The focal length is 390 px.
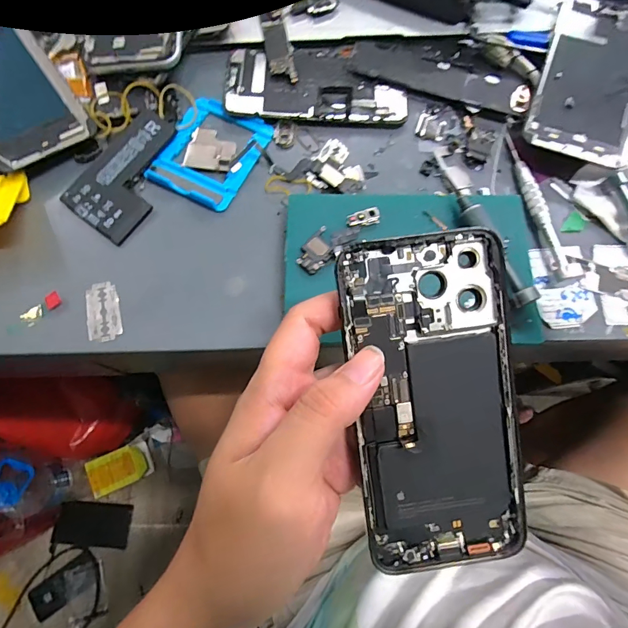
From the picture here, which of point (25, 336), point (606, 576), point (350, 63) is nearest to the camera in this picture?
point (25, 336)

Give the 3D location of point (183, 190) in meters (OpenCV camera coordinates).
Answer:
(-0.097, -0.091, 0.292)

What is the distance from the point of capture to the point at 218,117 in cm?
31.4

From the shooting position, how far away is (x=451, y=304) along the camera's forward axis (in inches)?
7.30

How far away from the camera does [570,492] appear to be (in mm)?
484

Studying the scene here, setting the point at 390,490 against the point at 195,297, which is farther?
the point at 195,297

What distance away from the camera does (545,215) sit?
283mm

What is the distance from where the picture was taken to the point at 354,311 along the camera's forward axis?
0.593 ft

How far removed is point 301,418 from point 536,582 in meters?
0.313

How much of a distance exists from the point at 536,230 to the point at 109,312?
309mm

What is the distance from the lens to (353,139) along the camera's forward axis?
1.019 ft

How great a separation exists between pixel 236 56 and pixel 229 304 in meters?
0.214

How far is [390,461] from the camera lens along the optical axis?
0.187m

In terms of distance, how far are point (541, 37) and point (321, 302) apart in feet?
1.050

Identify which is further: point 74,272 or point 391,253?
point 74,272

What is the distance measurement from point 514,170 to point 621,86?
0.105 metres

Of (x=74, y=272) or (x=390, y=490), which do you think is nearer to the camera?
(x=390, y=490)

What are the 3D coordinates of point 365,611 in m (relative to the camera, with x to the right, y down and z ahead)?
(0.037, 0.211, 0.280)

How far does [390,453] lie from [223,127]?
0.886 ft

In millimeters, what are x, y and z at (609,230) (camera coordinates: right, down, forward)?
(217, -61, 289)

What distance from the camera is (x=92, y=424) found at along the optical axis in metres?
0.810

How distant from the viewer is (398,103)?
0.315 metres

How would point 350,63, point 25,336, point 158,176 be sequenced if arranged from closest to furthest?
point 25,336 < point 158,176 < point 350,63
